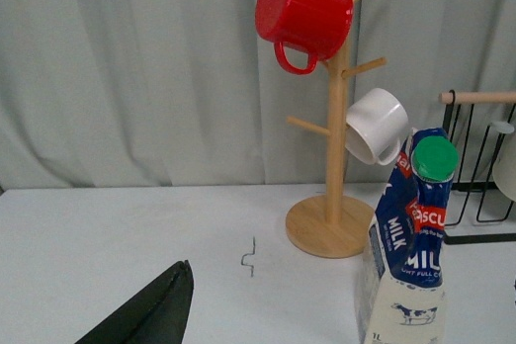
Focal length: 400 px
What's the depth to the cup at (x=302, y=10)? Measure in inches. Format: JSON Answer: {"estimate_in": 13.1}
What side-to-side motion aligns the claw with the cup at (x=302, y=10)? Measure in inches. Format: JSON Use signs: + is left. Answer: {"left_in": 0.6}
